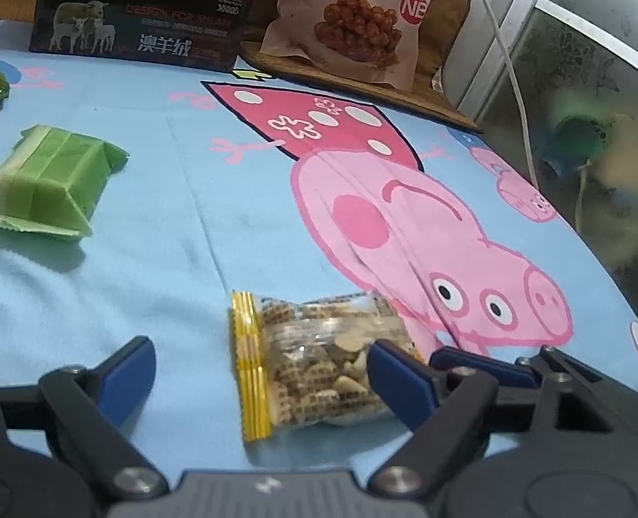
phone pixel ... not found
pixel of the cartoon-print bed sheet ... 167,204
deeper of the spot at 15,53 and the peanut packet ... spot at 15,53
